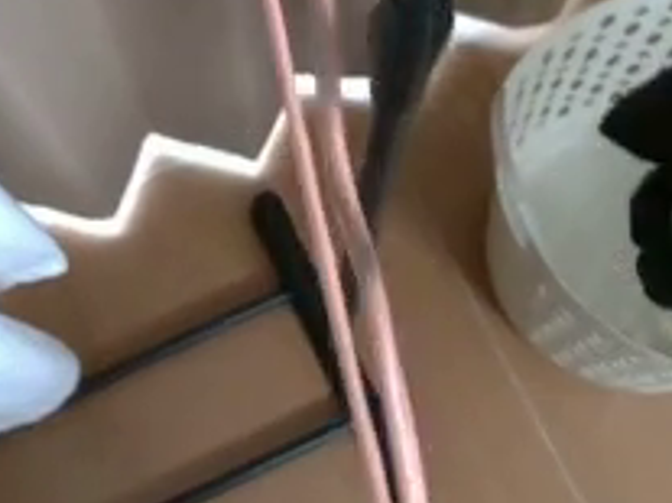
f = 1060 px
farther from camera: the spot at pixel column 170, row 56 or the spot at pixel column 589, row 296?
the spot at pixel column 589, row 296
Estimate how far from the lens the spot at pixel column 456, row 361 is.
123 cm
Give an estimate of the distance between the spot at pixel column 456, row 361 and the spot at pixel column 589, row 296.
17 cm
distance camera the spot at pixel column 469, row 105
132 cm
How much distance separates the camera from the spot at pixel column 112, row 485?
117 cm
